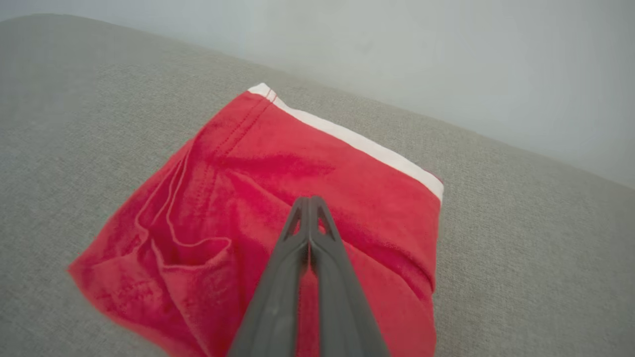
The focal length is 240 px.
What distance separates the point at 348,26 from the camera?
0.392m

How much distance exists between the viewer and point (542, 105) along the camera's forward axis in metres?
0.373

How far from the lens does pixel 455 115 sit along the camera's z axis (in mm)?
436

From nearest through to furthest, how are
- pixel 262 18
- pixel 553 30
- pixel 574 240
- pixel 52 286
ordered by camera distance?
pixel 52 286
pixel 574 240
pixel 553 30
pixel 262 18

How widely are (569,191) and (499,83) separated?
0.797ft

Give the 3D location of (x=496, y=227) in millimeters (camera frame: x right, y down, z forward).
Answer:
(135, 23, 182)

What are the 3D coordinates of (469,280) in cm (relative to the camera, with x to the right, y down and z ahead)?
(9.9, 5.4, 15.7)

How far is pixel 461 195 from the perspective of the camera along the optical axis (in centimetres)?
19.9

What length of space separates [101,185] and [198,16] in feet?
1.504

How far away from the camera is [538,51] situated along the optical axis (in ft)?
1.078

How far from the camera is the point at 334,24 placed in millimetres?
398

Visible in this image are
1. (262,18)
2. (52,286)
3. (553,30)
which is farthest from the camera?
(262,18)

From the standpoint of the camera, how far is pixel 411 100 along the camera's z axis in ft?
1.461

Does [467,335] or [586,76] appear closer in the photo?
[467,335]

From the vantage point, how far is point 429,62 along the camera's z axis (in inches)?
15.33

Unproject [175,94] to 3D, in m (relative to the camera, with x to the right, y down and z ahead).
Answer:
(-0.145, -0.105, 0.241)

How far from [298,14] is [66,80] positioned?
1.119 ft

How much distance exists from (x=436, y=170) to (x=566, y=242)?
0.112 metres

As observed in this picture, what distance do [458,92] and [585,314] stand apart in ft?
1.207

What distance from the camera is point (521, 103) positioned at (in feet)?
1.257

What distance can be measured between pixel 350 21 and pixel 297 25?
9.5 cm

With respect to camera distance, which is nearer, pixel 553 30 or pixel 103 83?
pixel 103 83
